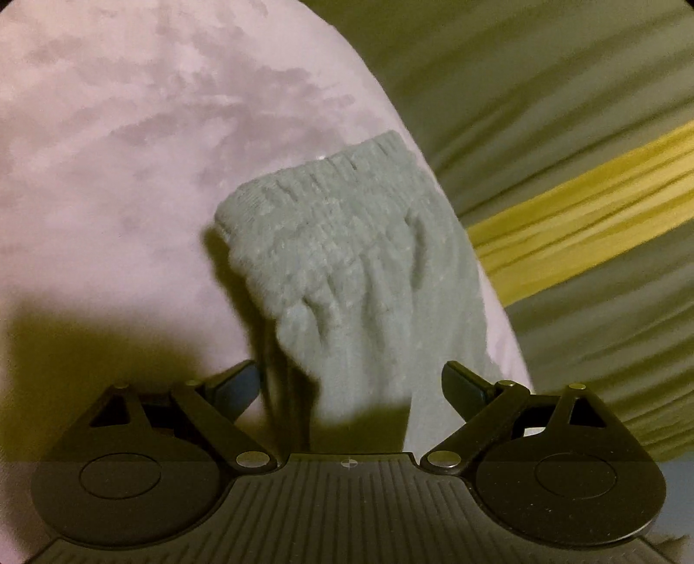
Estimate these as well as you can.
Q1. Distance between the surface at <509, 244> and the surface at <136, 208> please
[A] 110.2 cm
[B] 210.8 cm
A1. [A] 110.2 cm

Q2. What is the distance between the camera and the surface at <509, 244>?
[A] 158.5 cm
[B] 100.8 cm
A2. [B] 100.8 cm

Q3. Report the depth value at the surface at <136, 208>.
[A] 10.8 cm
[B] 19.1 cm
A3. [A] 10.8 cm

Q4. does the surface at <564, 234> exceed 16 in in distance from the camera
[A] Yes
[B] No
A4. [A] Yes

